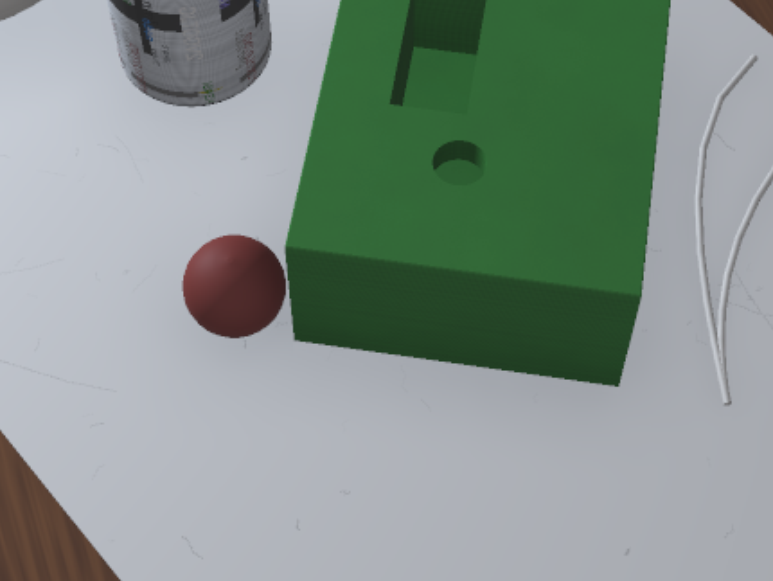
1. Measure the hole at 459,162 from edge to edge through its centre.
2.0 centimetres
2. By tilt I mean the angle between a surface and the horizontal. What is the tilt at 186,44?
90°
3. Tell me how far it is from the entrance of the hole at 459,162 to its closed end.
1.3 centimetres
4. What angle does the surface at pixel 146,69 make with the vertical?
0°
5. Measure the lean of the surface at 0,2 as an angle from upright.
13°
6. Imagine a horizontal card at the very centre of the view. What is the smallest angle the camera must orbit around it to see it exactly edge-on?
60°
